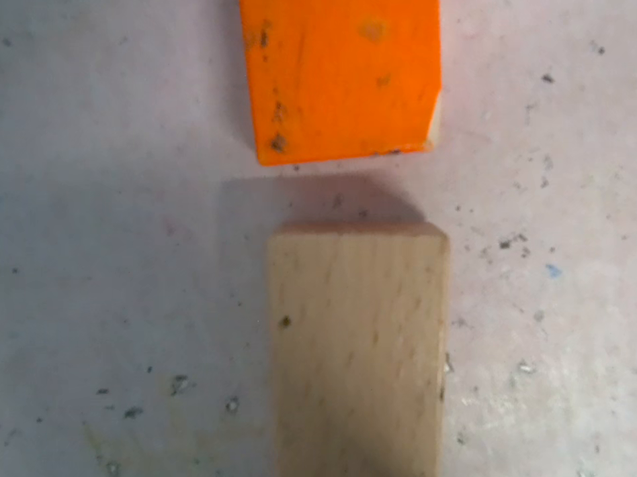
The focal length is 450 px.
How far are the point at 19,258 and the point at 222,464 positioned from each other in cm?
5.1

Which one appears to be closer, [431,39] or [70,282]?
[431,39]

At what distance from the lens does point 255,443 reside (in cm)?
8.9

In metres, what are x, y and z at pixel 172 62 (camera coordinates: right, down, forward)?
(-0.023, -0.027, 0.077)

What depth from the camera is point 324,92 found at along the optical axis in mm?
65

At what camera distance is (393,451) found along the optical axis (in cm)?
7.2

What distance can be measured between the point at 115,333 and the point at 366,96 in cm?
6.0

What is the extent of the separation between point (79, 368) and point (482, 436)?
0.079m

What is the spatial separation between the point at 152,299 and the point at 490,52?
0.237 ft

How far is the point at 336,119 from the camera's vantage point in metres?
0.066

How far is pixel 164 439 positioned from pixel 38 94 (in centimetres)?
6.2

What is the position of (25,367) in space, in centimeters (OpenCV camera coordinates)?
(-5.4, 2.2, 8.8)

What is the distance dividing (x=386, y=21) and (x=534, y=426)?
7.8 cm

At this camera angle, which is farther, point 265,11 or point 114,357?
point 114,357

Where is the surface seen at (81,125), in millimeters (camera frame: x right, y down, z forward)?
(-39, -17, 79)

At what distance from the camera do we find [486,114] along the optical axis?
78mm

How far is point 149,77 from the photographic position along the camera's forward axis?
0.254 feet

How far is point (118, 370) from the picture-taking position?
87 mm

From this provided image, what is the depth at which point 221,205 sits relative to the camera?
81 millimetres

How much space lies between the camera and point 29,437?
0.296 feet
